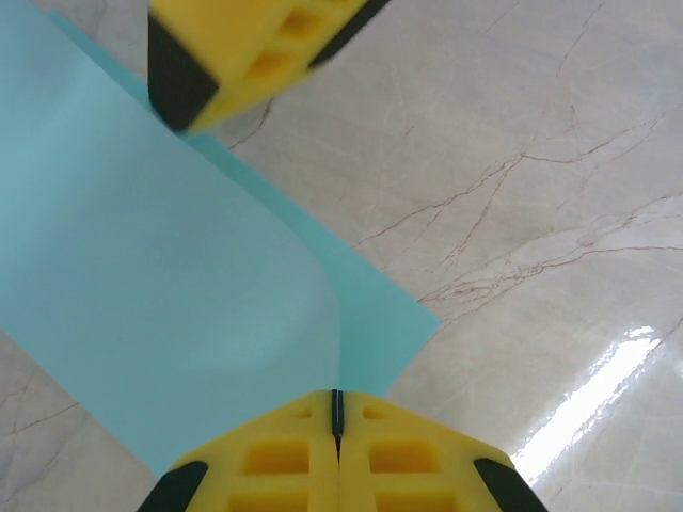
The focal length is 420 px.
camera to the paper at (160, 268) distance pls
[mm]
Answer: 142 millimeters from the camera.
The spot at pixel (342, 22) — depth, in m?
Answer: Depth: 0.089 meters.
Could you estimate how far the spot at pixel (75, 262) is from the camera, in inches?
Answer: 5.8 inches from the camera.
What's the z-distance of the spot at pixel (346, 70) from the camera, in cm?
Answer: About 14.9 centimeters from the camera.
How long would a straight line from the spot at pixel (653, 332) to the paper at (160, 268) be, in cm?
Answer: Straight line: 15.8 centimeters.
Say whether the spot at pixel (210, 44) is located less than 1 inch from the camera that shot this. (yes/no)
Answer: No.
